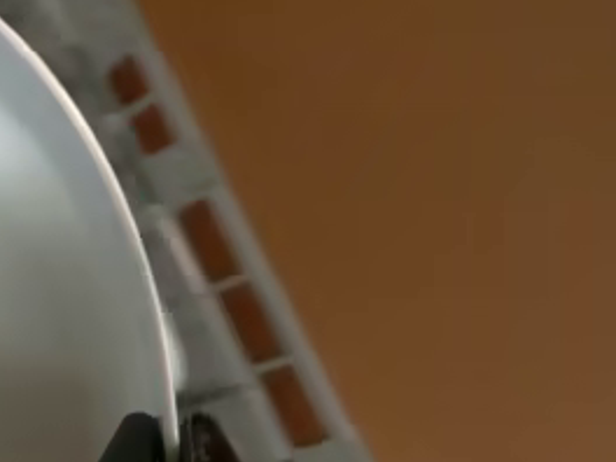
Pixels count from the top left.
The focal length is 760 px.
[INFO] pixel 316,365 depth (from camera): 44.6 centimeters
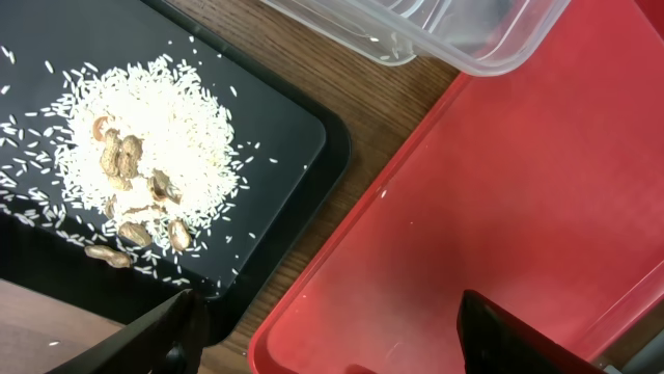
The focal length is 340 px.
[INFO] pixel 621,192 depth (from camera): 27.8 centimeters
